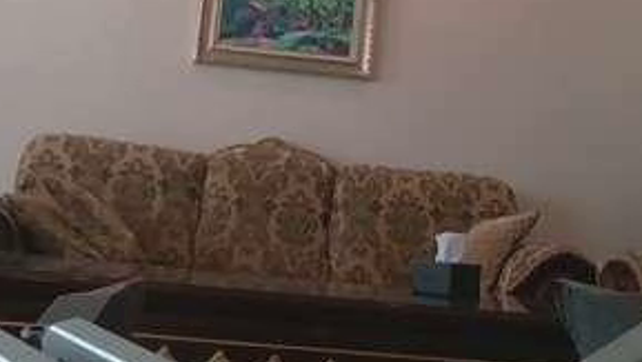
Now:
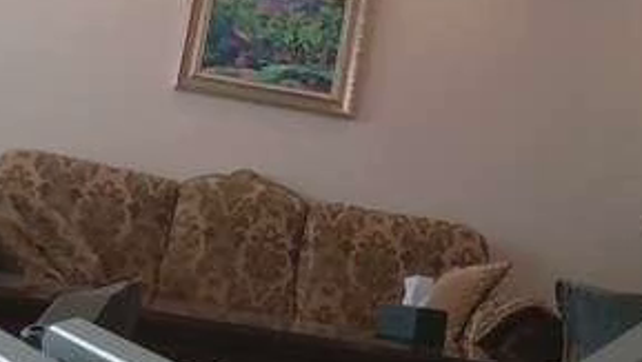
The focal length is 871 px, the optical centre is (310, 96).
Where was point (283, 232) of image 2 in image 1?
[312, 196]
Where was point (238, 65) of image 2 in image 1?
[256, 35]
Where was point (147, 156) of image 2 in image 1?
[173, 131]
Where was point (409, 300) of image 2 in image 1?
[442, 256]
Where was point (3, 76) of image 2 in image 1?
[25, 63]
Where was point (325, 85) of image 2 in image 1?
[343, 48]
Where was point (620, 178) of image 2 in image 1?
out of view
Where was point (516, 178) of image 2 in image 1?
[539, 128]
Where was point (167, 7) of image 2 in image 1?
out of view
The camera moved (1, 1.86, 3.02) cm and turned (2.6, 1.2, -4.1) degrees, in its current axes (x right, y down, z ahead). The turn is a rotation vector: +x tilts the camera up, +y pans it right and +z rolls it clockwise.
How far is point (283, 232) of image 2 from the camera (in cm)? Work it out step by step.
Same point in image 1: (312, 196)
Lens distortion: small
Without the rotation = (312, 196) rotated by (-2.6, -1.2, 4.1) degrees = (285, 236)
Shift in y = 236 - 232 = 4 px, too small to triangulate
Depth ≈ 339.4 cm
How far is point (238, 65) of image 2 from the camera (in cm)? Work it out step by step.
Same point in image 1: (256, 35)
Lens distortion: small
Without the rotation = (256, 35) rotated by (-2.6, -1.2, 4.1) degrees = (241, 70)
Shift in y = 70 - 65 = 5 px, too small to triangulate
Depth ≈ 379.4 cm
